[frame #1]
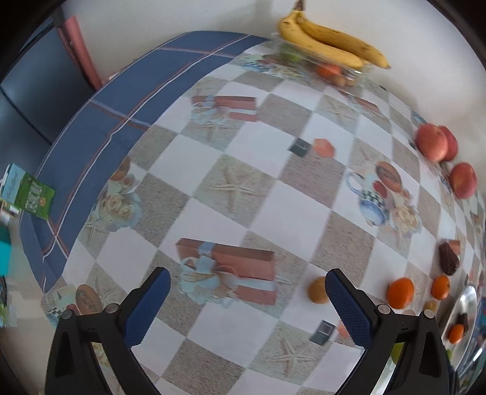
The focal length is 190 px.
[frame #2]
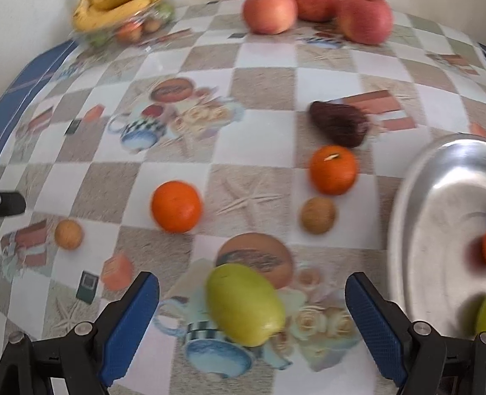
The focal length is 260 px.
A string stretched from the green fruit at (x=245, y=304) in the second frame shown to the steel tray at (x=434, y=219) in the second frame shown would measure 15.5 cm.
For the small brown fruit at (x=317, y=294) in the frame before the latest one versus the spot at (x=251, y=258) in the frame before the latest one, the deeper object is the spot at (x=251, y=258) in the frame before the latest one.
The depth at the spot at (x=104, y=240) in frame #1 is 16.4 cm.
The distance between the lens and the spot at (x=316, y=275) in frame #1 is 16.1 cm.
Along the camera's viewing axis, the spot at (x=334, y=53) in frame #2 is 25.5 cm out.
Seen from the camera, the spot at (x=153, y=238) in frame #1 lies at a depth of 16.7 cm.
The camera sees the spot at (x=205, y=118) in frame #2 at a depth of 23.2 cm.
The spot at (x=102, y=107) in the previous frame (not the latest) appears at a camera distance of 23.0 cm.
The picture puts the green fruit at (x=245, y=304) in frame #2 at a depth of 12.6 cm.
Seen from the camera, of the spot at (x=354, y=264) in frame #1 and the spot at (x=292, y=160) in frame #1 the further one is the spot at (x=292, y=160) in frame #1.
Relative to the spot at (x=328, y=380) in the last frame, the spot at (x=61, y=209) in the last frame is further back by 8.5 cm.
